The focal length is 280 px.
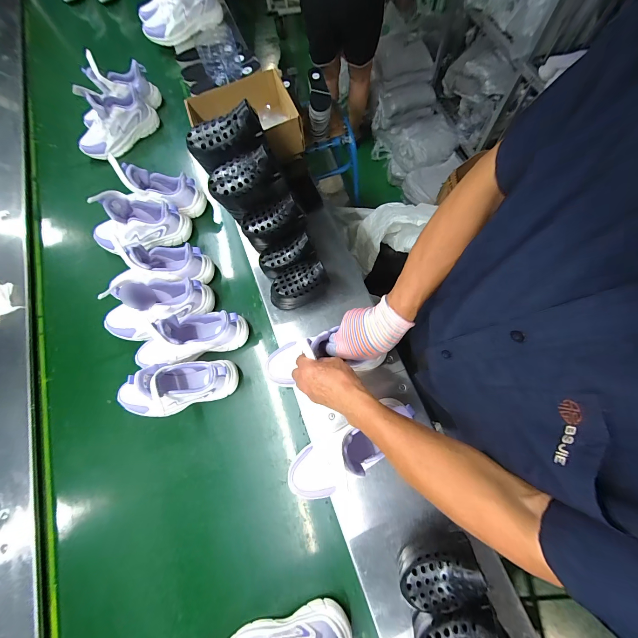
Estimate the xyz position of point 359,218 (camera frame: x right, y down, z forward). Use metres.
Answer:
(0.165, -0.406, 1.126)

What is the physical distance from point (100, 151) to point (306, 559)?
3.978 ft

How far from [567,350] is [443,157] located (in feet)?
4.874

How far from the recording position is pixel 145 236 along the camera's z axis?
0.710 metres

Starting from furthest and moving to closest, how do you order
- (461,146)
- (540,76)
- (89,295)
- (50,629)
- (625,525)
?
(461,146) > (540,76) > (89,295) > (50,629) > (625,525)

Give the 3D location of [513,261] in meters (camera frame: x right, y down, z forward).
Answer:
(0.174, -0.052, 0.249)

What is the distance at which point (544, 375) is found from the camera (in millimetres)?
234

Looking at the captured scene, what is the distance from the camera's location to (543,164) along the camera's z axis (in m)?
0.233

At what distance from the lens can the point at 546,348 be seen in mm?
226

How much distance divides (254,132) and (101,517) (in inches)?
32.74

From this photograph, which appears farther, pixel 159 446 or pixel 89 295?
pixel 89 295

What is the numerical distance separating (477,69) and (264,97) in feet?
3.524

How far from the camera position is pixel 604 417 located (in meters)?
0.188

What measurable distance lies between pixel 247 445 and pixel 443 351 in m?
0.451

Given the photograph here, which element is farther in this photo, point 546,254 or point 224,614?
point 224,614

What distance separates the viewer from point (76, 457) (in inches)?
23.68

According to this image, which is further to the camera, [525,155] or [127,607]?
[127,607]

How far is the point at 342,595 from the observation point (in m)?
0.498

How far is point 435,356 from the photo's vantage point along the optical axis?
37.8cm

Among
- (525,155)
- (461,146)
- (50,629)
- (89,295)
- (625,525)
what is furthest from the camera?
(461,146)

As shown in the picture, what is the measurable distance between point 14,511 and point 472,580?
0.844 metres

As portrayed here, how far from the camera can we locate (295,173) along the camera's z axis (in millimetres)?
795

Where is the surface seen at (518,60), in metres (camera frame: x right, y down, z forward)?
(0.728, -0.946, 1.017)
